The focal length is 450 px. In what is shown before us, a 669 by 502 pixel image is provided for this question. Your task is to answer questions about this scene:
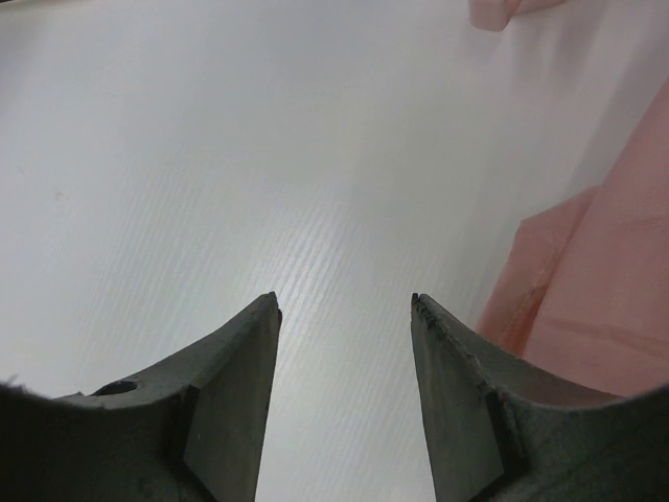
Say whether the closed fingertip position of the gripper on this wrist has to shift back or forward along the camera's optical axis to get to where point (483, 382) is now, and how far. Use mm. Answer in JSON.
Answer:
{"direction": "back", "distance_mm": 74}

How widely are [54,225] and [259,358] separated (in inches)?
10.58

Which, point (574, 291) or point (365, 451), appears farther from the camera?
point (365, 451)

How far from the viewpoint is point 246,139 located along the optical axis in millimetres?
282

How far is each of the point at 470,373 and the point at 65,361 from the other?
11.99 inches

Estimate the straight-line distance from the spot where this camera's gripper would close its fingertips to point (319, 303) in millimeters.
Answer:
111

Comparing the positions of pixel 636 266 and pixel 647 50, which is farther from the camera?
pixel 647 50

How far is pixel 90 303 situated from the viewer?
0.301 m

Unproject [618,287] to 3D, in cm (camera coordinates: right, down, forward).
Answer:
(11.3, 1.4, 17.4)

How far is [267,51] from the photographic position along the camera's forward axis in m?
0.285

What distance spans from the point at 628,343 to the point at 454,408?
125 millimetres

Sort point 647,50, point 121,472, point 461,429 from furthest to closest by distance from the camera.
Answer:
point 647,50
point 461,429
point 121,472

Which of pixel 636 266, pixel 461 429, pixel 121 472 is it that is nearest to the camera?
pixel 121 472

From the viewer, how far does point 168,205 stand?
29.3 centimetres

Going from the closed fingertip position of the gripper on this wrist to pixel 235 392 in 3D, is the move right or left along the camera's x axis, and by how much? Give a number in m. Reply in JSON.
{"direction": "left", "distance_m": 0.023}

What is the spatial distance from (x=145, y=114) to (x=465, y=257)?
8.94 inches

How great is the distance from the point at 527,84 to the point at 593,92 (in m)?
0.033

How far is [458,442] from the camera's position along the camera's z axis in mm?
85

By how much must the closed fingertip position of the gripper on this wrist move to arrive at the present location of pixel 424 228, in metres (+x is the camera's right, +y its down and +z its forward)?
(0.047, -0.030, 0.098)

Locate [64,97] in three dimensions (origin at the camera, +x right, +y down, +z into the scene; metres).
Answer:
(-0.191, -0.109, 0.324)

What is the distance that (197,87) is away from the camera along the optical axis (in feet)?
0.970

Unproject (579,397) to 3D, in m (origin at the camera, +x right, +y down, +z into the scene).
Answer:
(0.037, 0.022, 0.066)

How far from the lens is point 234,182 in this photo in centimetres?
28.1

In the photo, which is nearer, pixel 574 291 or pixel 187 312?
pixel 574 291

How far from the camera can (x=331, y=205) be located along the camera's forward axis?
0.263m

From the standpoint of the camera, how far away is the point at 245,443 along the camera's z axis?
0.101 meters

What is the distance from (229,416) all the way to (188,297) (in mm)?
207
